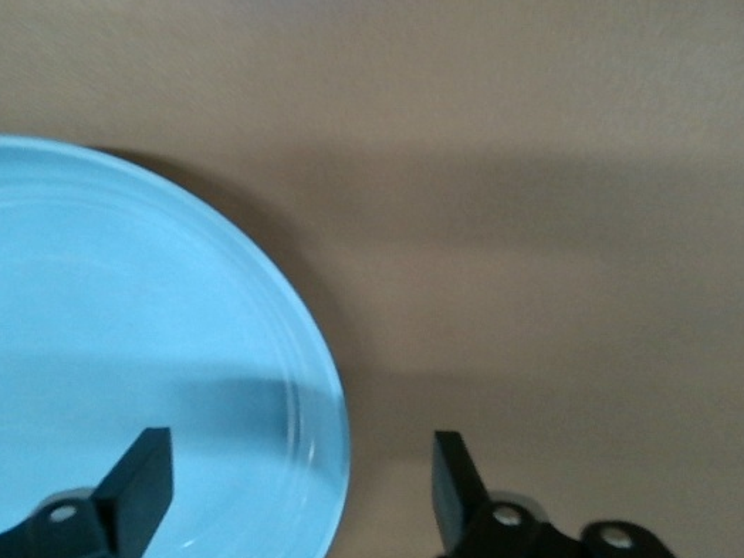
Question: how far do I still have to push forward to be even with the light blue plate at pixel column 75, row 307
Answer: around 2.1 cm

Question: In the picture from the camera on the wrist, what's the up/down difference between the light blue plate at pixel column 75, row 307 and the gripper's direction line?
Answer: 3.9 cm up

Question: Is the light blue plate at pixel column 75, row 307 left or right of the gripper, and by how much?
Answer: 7.7 cm to the left

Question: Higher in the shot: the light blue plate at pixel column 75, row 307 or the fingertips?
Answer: the light blue plate at pixel column 75, row 307

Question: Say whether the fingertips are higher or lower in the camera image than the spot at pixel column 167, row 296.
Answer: lower

